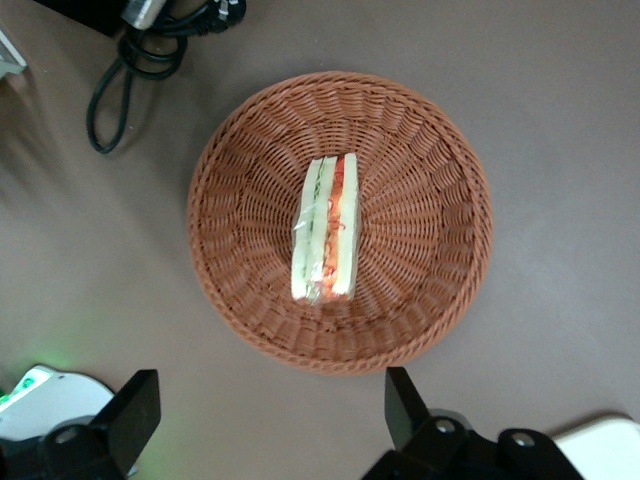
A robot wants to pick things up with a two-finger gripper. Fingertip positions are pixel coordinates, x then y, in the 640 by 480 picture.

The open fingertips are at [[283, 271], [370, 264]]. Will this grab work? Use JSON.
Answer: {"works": true}

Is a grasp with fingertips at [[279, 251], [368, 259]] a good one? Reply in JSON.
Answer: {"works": true}

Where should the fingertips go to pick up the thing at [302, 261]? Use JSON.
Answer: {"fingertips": [[283, 254], [366, 253]]}

